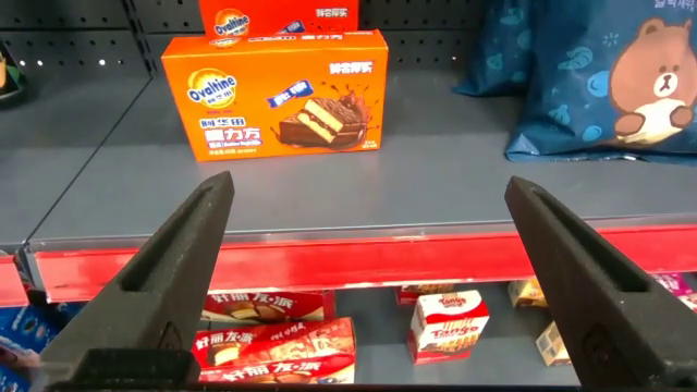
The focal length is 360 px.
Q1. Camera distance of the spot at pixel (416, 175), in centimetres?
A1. 32.5 centimetres

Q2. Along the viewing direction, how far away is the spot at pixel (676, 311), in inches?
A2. 2.8 inches

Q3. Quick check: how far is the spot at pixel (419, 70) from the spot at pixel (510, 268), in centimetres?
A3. 32.9 centimetres

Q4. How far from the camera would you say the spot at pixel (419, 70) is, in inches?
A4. 20.2 inches

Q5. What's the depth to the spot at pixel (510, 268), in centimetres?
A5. 29.4 centimetres

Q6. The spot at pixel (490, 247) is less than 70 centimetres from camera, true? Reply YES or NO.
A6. YES

